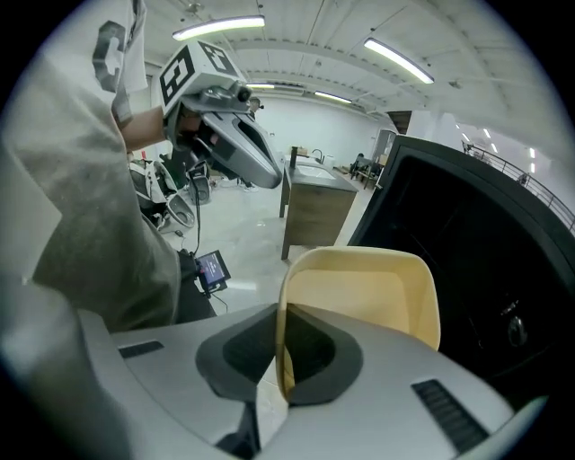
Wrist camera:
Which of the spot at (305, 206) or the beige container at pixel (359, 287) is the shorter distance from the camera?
beige container at pixel (359, 287)

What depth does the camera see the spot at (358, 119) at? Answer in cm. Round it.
333

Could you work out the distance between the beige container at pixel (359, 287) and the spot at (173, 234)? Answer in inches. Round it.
76

